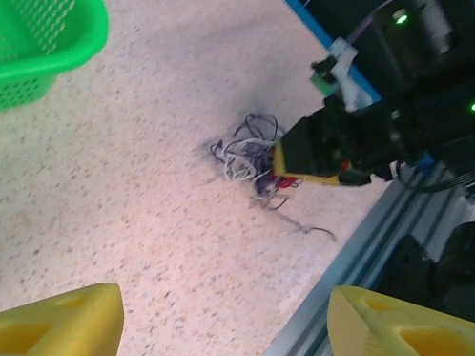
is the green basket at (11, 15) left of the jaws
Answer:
yes
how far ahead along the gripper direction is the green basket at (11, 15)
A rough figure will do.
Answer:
approximately 31 centimeters
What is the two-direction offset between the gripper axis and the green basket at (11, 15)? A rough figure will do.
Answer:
21 centimeters left, 4 centimeters up
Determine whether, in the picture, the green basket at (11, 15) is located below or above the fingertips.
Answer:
above
